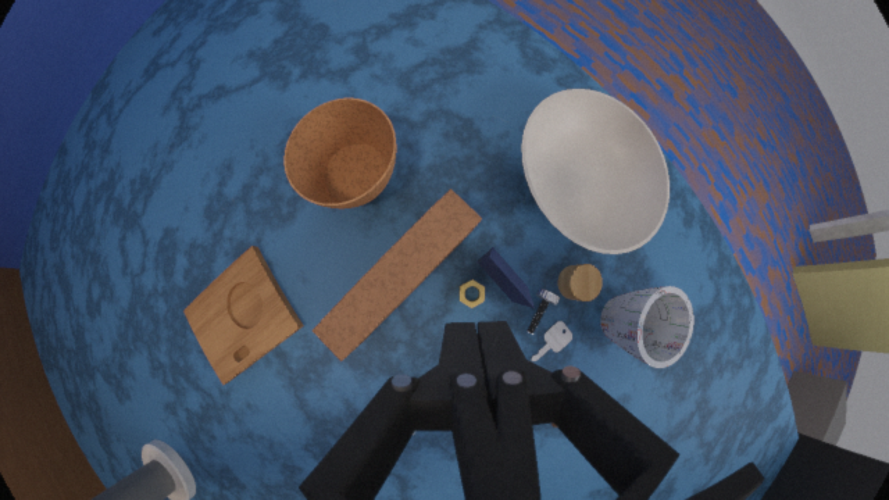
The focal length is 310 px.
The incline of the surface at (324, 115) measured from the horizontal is 82°.
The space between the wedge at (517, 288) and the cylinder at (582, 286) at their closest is 2.7 centimeters.
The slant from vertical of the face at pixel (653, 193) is 33°.
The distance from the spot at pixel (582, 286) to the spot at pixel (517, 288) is 7.0 centimeters.
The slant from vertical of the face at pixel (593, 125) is 49°.
